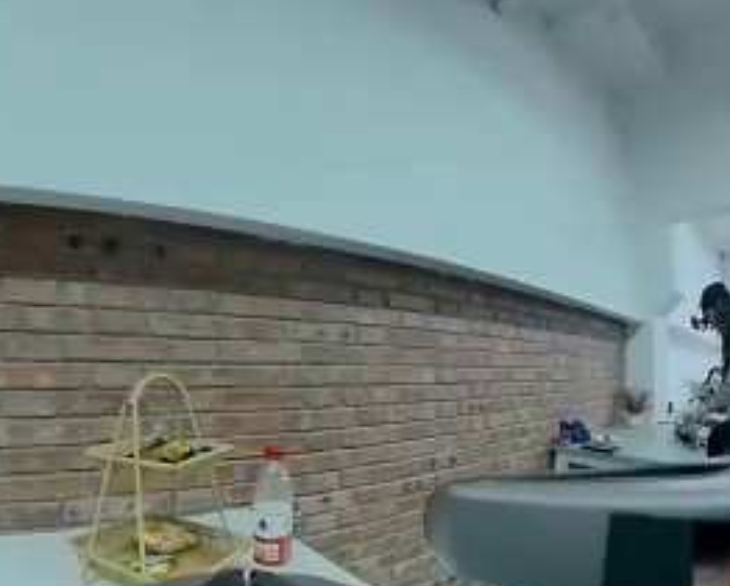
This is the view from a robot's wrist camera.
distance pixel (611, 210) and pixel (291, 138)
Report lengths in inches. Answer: 84.2 inches
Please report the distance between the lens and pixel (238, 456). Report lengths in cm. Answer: 90.4 centimeters
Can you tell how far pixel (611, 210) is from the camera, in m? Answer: 2.419 meters
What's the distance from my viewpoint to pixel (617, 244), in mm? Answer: 2418 millimeters
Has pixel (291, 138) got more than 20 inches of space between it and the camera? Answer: yes
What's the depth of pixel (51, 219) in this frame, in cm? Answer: 70.3 centimeters
